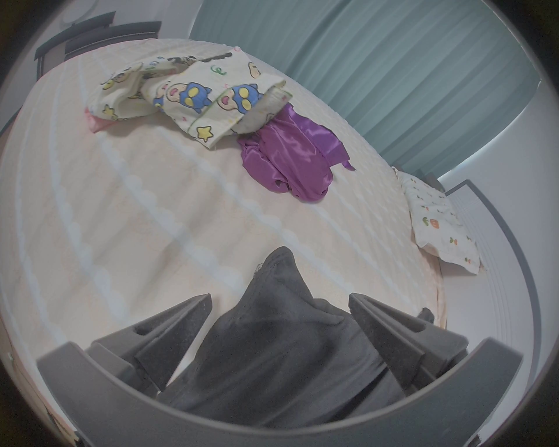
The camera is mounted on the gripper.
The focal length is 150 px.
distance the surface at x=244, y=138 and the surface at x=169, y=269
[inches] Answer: 7.9
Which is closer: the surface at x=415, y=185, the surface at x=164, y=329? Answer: surface at x=164, y=329
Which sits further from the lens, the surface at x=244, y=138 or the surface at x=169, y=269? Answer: surface at x=244, y=138
